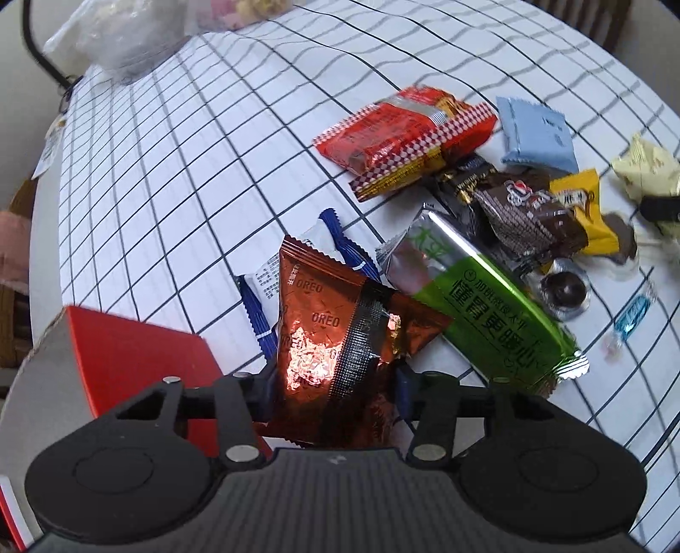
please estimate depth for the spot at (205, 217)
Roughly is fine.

About 23 centimeters

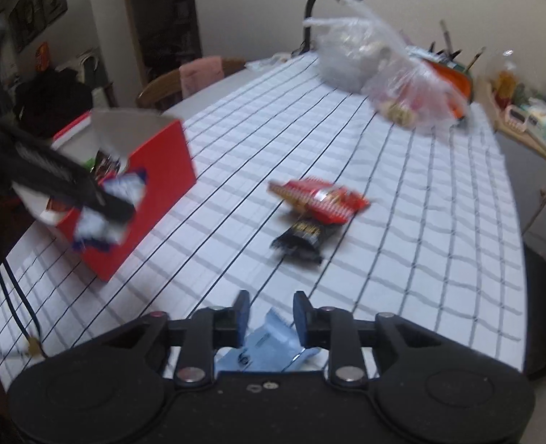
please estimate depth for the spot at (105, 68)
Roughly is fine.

About 149 centimeters

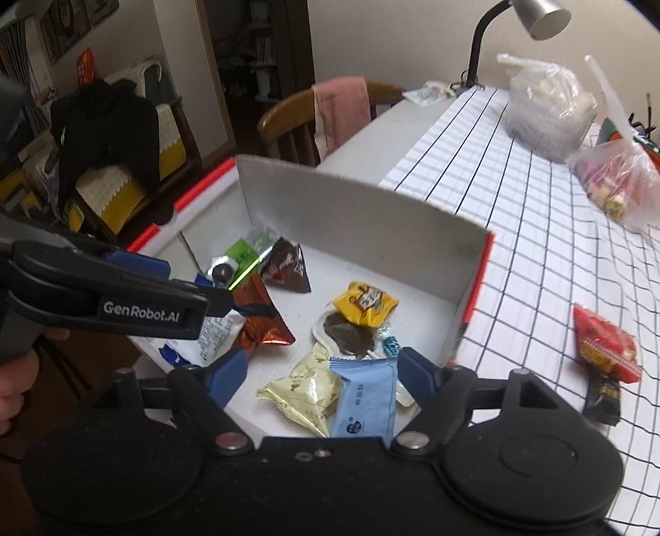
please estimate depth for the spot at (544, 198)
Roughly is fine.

About 41 centimeters

